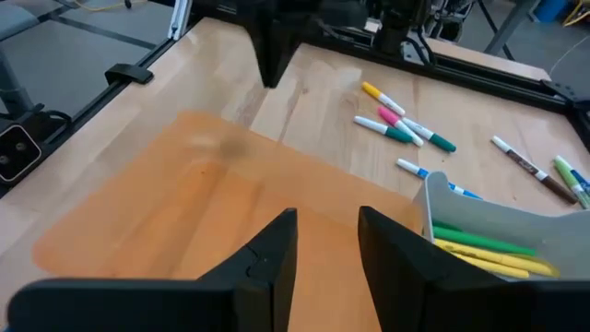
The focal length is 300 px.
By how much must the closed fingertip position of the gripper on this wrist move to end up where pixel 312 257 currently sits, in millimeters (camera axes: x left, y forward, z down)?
(-5, 185, 71)

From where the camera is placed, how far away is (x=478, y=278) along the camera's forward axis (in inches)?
2.25

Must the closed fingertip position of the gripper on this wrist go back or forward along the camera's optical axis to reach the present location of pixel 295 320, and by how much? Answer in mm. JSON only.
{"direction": "forward", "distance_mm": 146}

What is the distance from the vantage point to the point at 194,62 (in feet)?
1.551

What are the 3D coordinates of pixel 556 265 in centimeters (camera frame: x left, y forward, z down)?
(-28.3, 32.1, 10.6)

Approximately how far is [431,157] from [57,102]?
1.766 m

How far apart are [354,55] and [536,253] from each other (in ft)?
1.375

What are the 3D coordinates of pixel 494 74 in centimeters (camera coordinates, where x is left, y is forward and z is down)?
(-38.9, 57.9, -18.3)

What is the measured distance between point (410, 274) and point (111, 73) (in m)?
0.478

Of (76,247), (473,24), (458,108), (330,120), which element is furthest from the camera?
(473,24)

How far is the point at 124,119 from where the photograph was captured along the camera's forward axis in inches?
14.60

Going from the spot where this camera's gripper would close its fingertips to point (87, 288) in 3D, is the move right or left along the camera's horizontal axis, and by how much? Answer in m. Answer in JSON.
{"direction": "left", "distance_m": 0.035}

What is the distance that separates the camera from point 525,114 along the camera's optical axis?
536mm

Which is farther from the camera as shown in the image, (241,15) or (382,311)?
(241,15)

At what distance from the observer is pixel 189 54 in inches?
19.03

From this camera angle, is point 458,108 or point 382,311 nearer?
point 382,311

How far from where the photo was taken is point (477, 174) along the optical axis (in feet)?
1.356

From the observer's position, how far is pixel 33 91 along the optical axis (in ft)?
4.914

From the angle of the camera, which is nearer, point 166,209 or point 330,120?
point 166,209

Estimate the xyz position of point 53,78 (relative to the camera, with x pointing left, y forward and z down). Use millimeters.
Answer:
(1299, 1580, -475)

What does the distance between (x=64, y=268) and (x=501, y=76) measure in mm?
732

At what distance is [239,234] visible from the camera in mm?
297

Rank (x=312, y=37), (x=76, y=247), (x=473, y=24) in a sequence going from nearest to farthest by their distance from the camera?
(x=76, y=247)
(x=312, y=37)
(x=473, y=24)

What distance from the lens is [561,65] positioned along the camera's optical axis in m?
2.668

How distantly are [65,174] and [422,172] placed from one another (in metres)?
0.413

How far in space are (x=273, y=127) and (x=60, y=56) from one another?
1.955 m

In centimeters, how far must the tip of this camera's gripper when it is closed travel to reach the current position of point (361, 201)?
24.7
